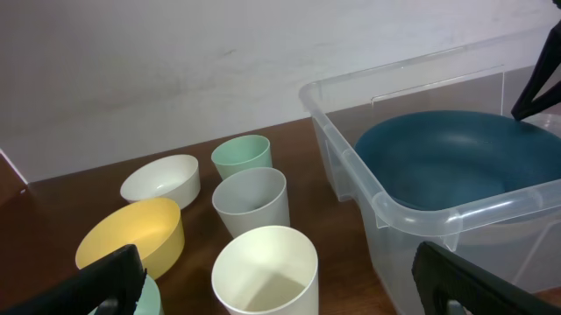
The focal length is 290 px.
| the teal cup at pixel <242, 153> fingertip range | 311 millimetres |
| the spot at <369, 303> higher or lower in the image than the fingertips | Lower |
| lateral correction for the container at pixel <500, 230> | Right |
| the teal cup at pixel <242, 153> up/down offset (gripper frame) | Down 98 millimetres |
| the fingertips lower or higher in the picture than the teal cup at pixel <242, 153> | Lower |
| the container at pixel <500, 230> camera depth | 160 millimetres |
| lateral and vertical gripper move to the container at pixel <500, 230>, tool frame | Right 125 millimetres / down 35 millimetres |
